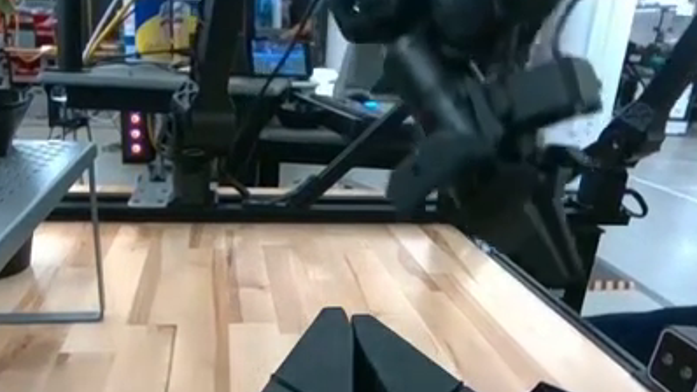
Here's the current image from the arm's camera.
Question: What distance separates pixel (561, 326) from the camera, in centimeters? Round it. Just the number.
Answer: 56

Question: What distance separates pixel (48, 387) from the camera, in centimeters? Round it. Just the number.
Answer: 40

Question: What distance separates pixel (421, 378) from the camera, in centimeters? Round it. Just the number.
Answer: 8

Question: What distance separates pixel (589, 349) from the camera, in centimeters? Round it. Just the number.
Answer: 52

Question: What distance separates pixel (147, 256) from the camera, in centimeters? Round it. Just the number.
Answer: 63

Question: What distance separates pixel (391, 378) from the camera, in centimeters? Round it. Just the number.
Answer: 8

